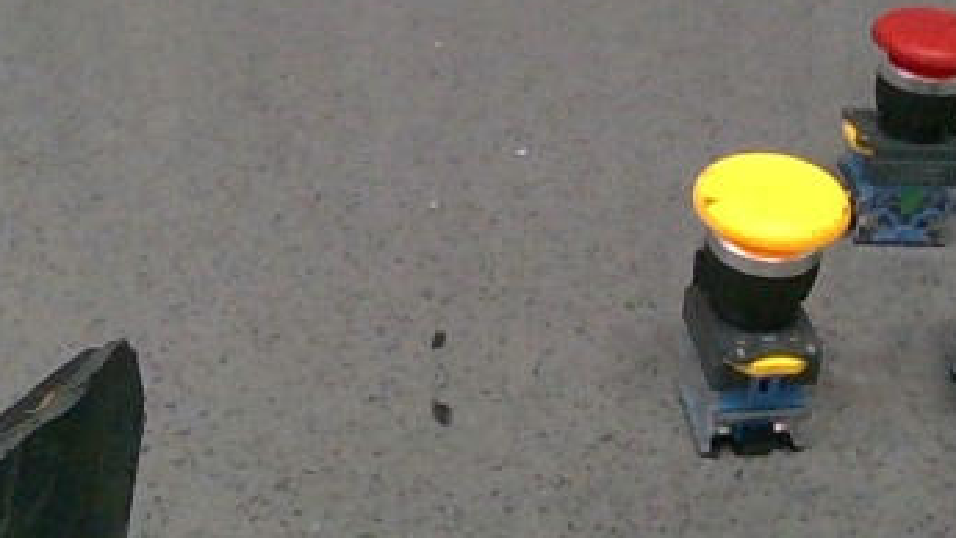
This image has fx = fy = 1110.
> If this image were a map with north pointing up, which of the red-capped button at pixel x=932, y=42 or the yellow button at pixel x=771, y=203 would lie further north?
the red-capped button
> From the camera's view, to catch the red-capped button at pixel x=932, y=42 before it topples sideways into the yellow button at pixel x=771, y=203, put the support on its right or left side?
left
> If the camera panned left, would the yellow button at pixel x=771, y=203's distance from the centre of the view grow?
yes
